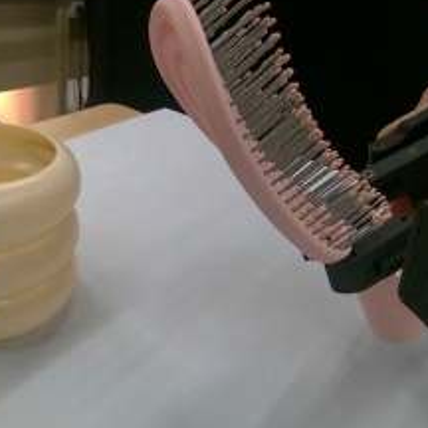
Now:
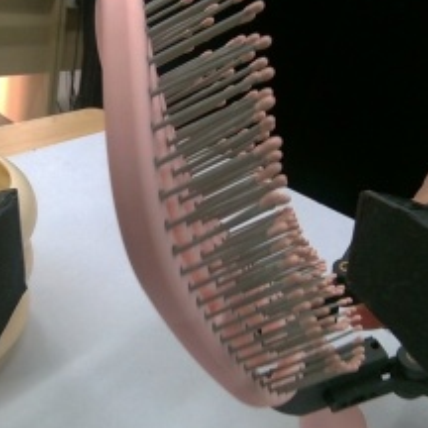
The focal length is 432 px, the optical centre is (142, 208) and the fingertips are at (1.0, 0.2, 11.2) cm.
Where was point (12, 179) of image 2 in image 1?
[58, 153]
